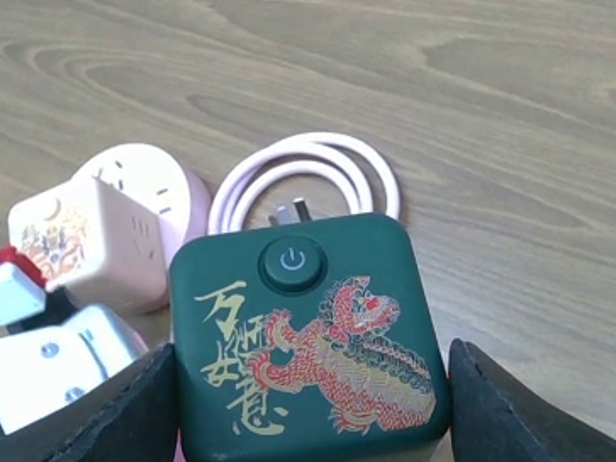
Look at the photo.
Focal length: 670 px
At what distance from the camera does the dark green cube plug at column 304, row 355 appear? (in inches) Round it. About 5 in.
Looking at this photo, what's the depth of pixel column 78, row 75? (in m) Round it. About 0.50 m.
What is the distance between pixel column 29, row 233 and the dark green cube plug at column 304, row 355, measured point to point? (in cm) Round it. About 25 cm.
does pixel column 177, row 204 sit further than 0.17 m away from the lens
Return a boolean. True
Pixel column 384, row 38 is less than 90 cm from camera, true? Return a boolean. True
